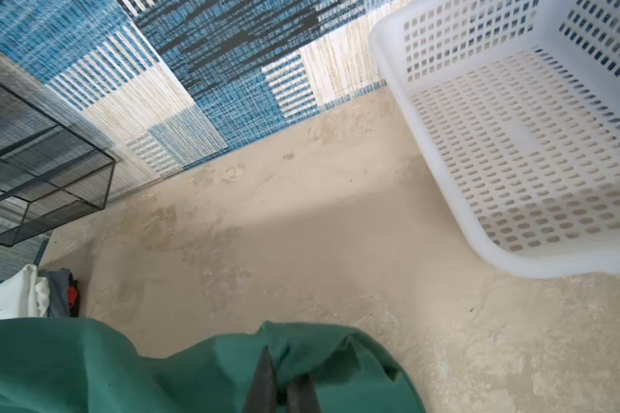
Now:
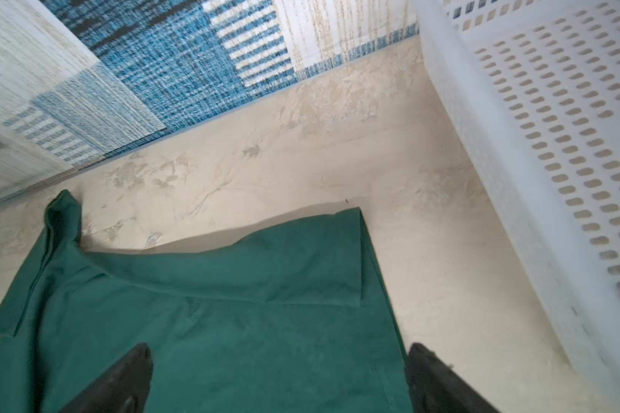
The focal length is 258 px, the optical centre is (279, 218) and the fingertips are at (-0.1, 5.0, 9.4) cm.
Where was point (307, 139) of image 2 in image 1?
[326, 146]
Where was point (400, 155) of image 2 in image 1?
[386, 151]
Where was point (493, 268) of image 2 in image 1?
[439, 210]
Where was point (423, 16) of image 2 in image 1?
[385, 73]
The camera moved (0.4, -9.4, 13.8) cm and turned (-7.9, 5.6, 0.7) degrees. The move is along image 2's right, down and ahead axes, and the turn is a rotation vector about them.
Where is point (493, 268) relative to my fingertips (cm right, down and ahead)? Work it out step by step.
Same point in image 1: (439, 210)
Lens distortion: small
Without the rotation = (439, 210) rotated by (7.9, -5.6, -0.7) degrees = (408, 174)
Shift in y = 174 - 268 = -94 px
Pixels from centre = 174 - 218 = -44 px
Depth = (focal length * move down - pixels from centre * move ahead) / shift = (258 * (-9.4) - (-44) * 13.8) / (-94) = (-2425.2 - (-607.2)) / (-94) = -1818 / (-94) = 19.3 cm
Right of the camera ~ 16.1 cm
Down from the camera ~ 3.6 cm
From the fingertips = (right, down, depth) - fingertips = (16.1, 3.6, 19.3) - (-0.1, 5.0, 9.4) = (16.2, -1.4, 9.9) cm
Would closing now pinch that exact spot? no
